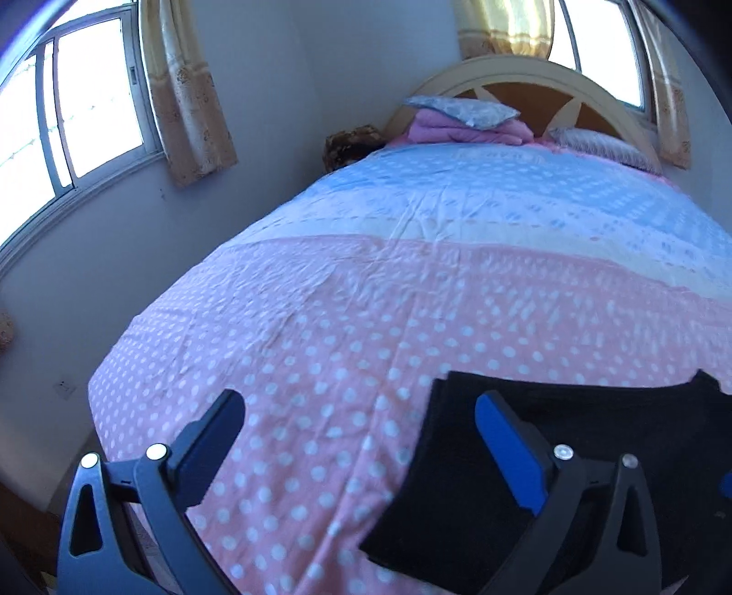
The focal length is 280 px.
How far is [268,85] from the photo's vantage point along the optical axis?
113.3 centimetres

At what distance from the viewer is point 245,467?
0.493 feet

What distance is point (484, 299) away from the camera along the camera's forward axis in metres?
0.24

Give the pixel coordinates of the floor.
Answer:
(30,526)

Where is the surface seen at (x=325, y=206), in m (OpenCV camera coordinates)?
(-0.060, -0.204, 0.508)

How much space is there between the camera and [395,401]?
175 mm

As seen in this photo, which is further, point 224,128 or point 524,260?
point 224,128

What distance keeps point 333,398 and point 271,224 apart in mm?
415

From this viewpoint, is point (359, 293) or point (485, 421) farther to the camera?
point (359, 293)

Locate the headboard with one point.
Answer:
(526,78)

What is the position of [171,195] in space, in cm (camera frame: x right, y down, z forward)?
(-79.4, -50.2, 93.2)

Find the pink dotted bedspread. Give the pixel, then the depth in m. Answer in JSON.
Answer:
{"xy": [348, 330], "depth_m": 0.233}

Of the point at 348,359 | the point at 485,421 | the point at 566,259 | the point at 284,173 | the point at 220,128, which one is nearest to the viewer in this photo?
the point at 485,421

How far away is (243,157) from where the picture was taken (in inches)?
45.91

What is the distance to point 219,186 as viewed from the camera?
1108 mm

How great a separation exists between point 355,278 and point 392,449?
18.6 cm

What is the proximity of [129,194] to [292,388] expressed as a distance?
45.82 inches

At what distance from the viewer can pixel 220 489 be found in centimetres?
13.9

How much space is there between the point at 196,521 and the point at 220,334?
0.18m

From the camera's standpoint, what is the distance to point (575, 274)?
0.23 m
